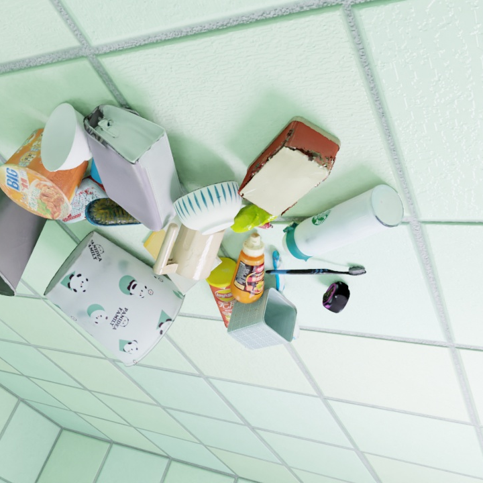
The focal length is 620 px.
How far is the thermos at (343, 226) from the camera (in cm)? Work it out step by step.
Edges: (283, 245), (401, 200)
Physical size across the view ≈ 20.4 cm
Apparent size = √((401 - 283)² + (245 - 200)²) = 126 px
Depth = focal length · physical size / apparent size = 620 · 20.4 / 126 = 100.4 cm
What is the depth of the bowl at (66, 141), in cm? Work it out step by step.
Edges: (65, 102), (65, 170)
Physical size across the view ≈ 11.6 cm
Apparent size = 170 - 102 = 68 px
Depth = focal length · physical size / apparent size = 620 · 11.6 / 68 = 105.8 cm
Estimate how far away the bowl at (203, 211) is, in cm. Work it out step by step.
Edges: (178, 219), (242, 199)
Physical size across the view ≈ 11.3 cm
Apparent size = √((242 - 178)² + (219 - 199)²) = 67 px
Depth = focal length · physical size / apparent size = 620 · 11.3 / 67 = 104.6 cm
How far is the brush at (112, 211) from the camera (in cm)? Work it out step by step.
Edges: (88, 221), (137, 220)
Physical size across the view ≈ 9.3 cm
Apparent size = √((137 - 88)² + (221 - 220)²) = 49 px
Depth = focal length · physical size / apparent size = 620 · 9.3 / 49 = 117.7 cm
